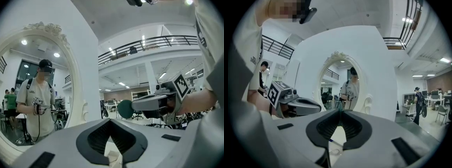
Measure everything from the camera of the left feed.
Prompt: Width of the sponge near (125, 109) please. [centimetres]
Response: 4.1 centimeters

